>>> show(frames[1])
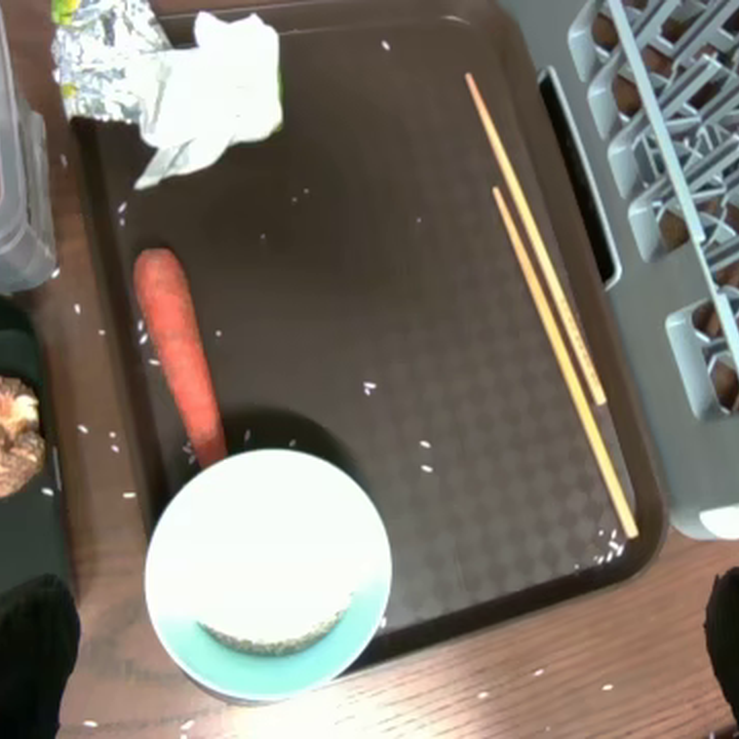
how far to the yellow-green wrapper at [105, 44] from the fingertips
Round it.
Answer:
38 cm.
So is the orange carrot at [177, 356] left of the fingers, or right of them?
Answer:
Left.
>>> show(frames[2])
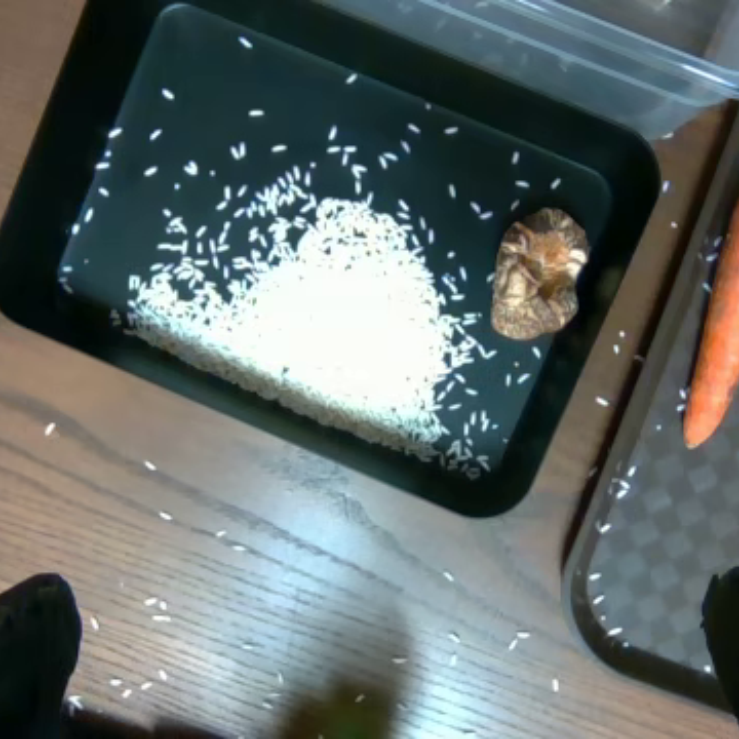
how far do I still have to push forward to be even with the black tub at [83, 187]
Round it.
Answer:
28 cm.
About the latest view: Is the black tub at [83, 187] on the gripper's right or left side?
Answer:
Left.
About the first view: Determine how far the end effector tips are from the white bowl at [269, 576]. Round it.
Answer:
29 cm.
